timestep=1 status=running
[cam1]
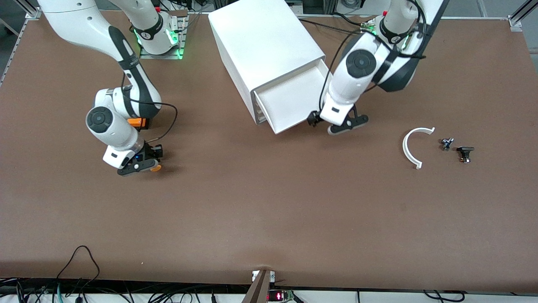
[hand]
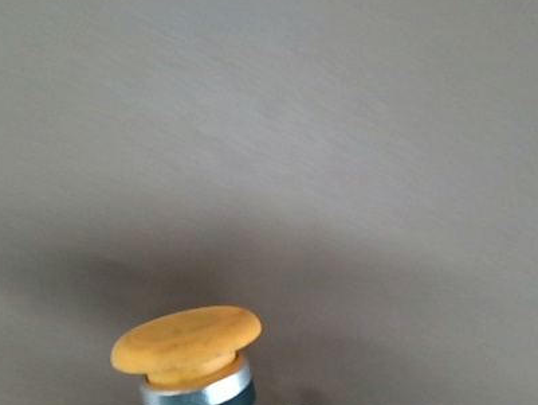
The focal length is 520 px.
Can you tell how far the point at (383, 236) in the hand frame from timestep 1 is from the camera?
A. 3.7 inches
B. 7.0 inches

B

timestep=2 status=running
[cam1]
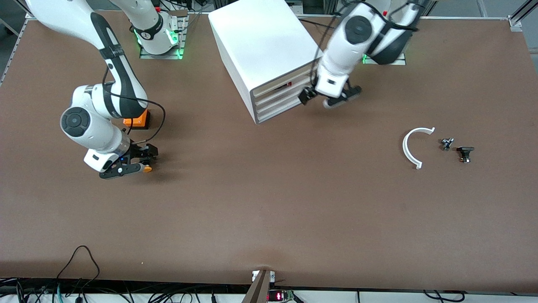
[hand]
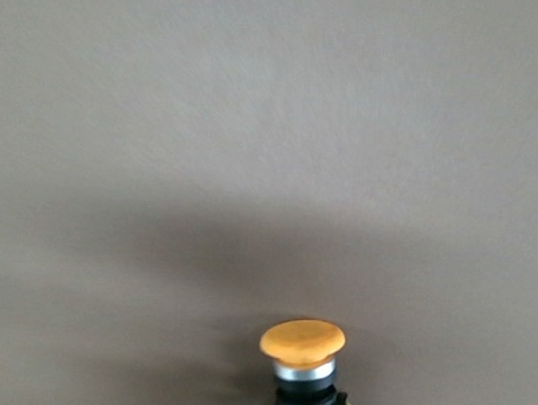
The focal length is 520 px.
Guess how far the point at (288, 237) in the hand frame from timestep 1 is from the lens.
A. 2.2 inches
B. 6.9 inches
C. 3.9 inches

B

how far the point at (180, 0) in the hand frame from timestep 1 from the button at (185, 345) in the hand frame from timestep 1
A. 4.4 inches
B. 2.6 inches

A

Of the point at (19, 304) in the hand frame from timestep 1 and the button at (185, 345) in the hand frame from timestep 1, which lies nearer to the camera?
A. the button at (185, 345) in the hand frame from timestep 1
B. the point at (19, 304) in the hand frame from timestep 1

A

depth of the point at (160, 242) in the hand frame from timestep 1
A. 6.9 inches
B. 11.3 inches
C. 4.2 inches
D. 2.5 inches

A

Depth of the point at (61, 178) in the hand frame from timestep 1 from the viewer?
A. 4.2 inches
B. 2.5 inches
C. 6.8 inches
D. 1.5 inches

C

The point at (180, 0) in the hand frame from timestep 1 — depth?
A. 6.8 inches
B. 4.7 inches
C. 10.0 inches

A

